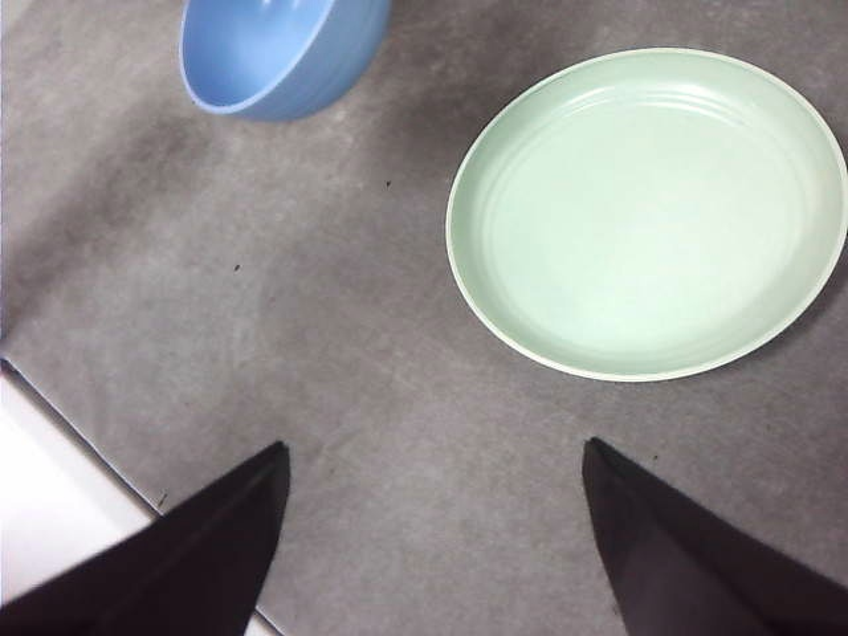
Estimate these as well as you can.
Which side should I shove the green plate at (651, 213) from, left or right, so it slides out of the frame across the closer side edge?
left
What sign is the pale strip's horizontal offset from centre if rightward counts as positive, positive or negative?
negative
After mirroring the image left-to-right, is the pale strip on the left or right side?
right
